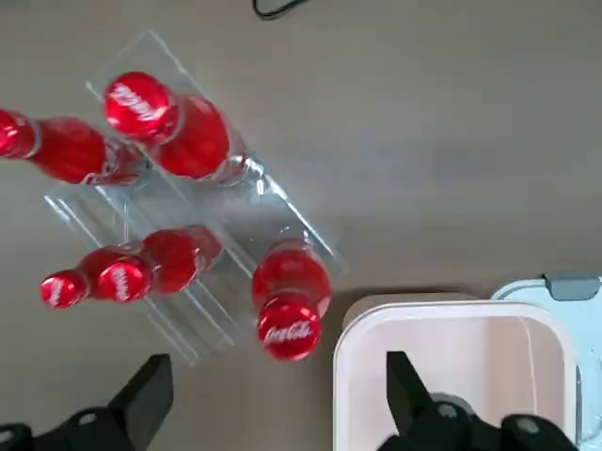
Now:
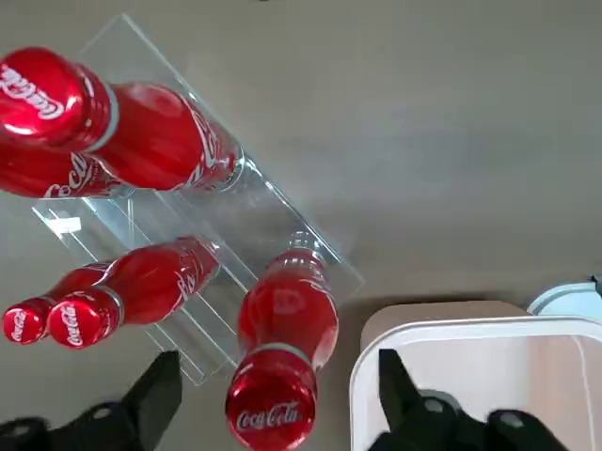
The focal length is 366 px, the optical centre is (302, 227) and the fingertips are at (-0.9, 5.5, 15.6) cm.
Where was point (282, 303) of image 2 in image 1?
[290, 264]
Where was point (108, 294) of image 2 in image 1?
[145, 261]
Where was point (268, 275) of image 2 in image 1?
[271, 253]
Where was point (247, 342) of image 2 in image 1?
[261, 298]
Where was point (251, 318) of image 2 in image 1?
[263, 279]
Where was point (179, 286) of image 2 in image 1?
[194, 263]
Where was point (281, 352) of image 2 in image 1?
[294, 293]
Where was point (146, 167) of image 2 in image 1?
[189, 160]
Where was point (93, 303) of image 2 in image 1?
[137, 266]
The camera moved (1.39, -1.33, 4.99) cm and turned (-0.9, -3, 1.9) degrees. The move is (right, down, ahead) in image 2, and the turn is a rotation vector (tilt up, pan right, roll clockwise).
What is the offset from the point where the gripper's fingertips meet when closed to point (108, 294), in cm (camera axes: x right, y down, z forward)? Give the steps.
In image 1: (145, 261)
Lens distortion: small
With the camera's turn undone = (145, 261) rotated by (0.9, 3, -1.9) degrees = (168, 259)
Parallax in x = 168 − 108 = 60 px
Pixels from centre = 168 − 302 = -134 px
Depth = (focal length × move right − pixels from centre × move ahead) / parallax = (366 × 1.39 − (-134) × 4.99) / 60 = (508.74 − (-668.66)) / 60 = 1177.4 / 60 = 19.6 cm
Right of the camera = (x − centre x) × depth / focal length = (108 − 302) × 19.6 / 366 = -10.4 cm
Down from the camera = (y − centre y) × depth / focal length = (294 − 227) × 19.6 / 366 = 3.6 cm
Offset = (right, down, depth) − fingertips = (-10.4, 3.6, 19.6) − (-0.9, 5.5, 15.6) = (-9.5, -1.9, 4.0) cm
Would closing now pinch that exact spot? no
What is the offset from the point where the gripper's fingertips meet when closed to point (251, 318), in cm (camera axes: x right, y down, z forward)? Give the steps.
In image 1: (263, 279)
Lens distortion: small
With the camera's turn undone = (263, 279) rotated by (0.9, 3, -1.9) degrees = (284, 274)
Parallax in y = 274 − 318 = -44 px
Pixels from centre = 274 − 227 = 47 px
Depth = (focal length × move down − pixels from centre × move ahead) / parallax = (366 × (-1.33) − 47 × 4.99) / (-44) = (-486.78 − 234.53) / (-44) = -721.31 / (-44) = 16.4 cm
Right of the camera = (x − centre x) × depth / focal length = (251 − 302) × 16.4 / 366 = -2.3 cm
Down from the camera = (y − centre y) × depth / focal length = (318 − 227) × 16.4 / 366 = 4.1 cm
Offset = (right, down, depth) − fingertips = (-2.3, 4.1, 16.4) − (-0.9, 5.5, 15.6) = (-1.4, -1.4, 0.8) cm
Would closing now pinch that exact spot? maybe
